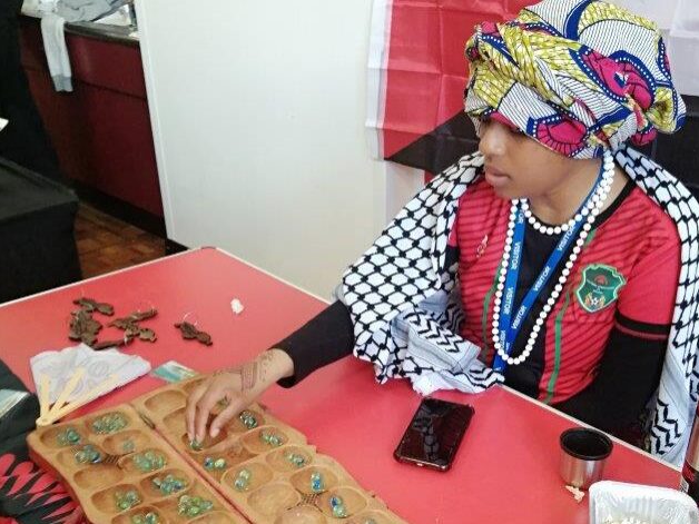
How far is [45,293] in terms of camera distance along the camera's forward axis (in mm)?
1448

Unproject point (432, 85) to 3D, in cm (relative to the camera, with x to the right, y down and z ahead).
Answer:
(22, -47, 199)

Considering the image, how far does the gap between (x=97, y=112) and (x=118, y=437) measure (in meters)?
2.91

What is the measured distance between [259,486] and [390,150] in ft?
4.61

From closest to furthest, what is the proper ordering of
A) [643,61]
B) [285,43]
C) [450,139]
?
1. [643,61]
2. [450,139]
3. [285,43]

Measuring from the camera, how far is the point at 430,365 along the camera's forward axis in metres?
1.15

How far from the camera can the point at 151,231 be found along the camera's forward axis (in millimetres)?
3710

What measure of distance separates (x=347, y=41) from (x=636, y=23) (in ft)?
4.13

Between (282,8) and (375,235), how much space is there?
763mm

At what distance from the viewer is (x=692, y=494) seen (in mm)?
803

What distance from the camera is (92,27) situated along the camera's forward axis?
3385 mm

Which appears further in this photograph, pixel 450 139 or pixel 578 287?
pixel 450 139

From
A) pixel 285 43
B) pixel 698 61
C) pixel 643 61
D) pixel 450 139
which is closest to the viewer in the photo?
pixel 643 61

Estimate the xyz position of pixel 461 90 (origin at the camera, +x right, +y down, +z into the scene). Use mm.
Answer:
(287, -440, 1939)

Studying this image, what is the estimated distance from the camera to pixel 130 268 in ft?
5.09

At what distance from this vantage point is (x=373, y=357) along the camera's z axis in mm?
1179

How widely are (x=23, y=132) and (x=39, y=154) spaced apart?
0.33ft

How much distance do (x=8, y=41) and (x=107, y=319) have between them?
80.5 inches

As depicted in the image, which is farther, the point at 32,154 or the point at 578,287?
the point at 32,154

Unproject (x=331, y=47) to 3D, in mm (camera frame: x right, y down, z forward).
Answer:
(-55, -639, 2253)

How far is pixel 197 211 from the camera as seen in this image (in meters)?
3.12

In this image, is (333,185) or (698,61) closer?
(698,61)

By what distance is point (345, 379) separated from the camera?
3.87ft
